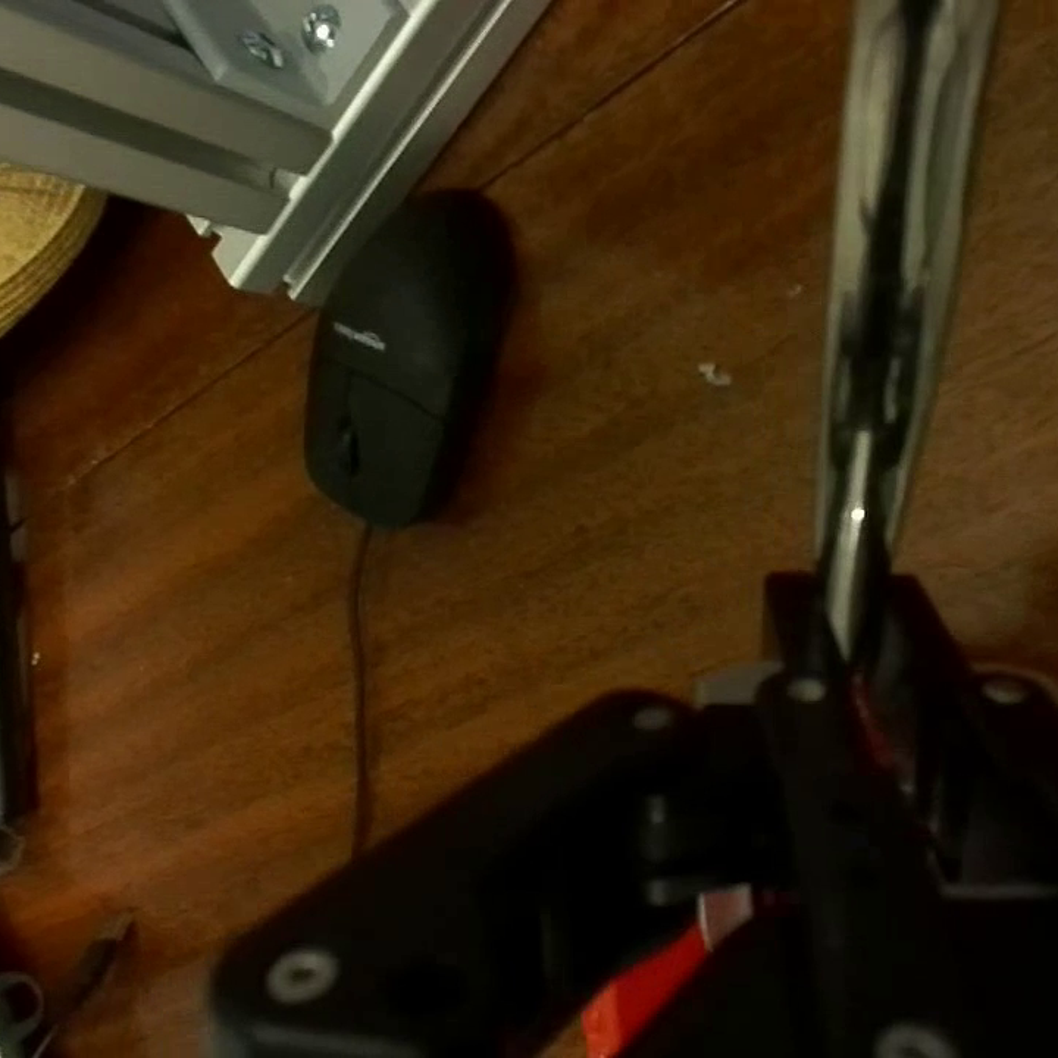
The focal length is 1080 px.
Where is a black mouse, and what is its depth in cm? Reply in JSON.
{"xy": [407, 340], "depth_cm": 31.4}
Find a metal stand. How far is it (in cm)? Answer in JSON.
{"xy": [252, 112], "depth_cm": 28.9}
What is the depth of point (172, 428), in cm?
41.0
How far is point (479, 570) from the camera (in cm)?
33.9
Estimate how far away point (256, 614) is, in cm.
39.0
